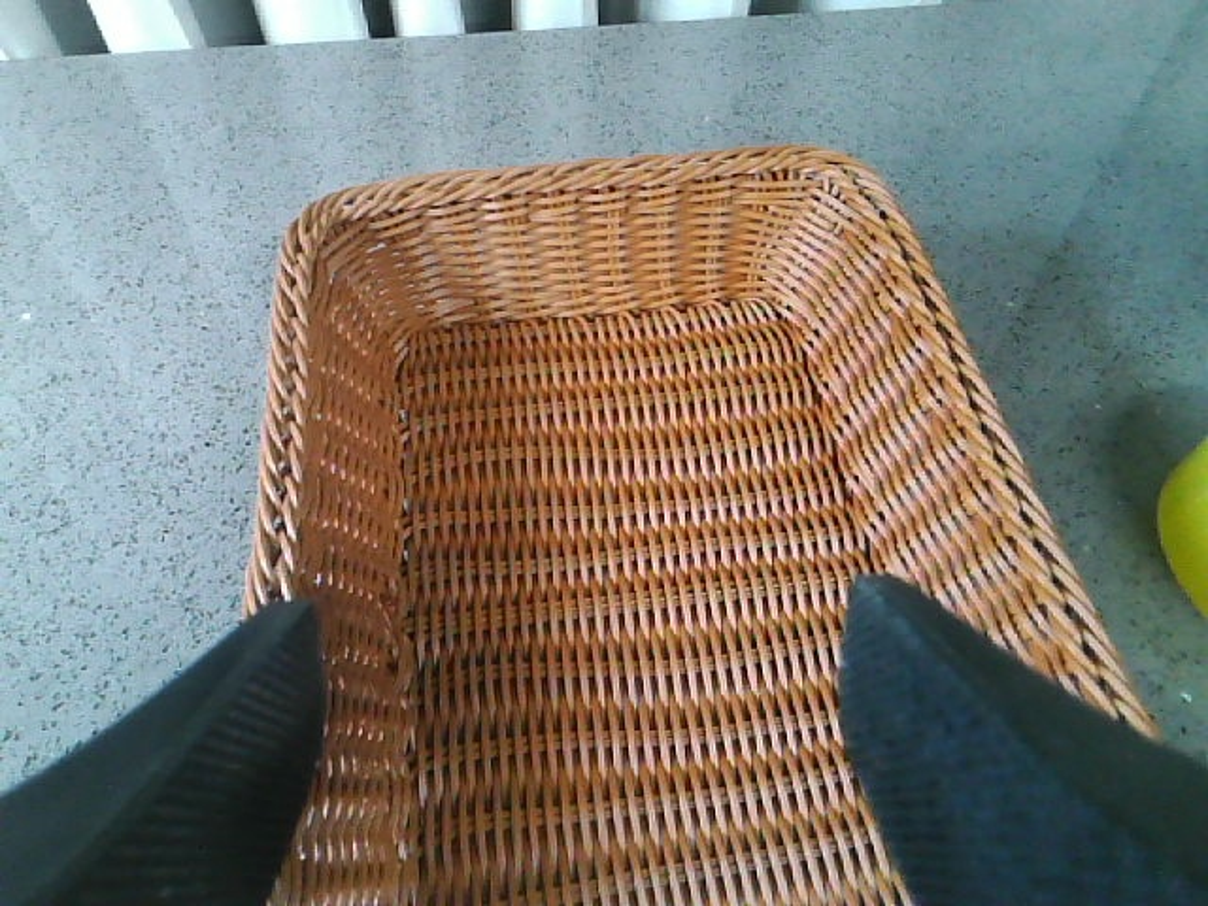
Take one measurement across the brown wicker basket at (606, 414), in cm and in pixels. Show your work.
Actual span ≈ 24.3 cm
Edge pixels: (251, 570), (1043, 508)
Apparent span = √((1043 − 251)² + (570 − 508)²) = 794 px
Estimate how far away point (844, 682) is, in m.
0.111
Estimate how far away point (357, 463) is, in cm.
33.5
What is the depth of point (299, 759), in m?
0.101
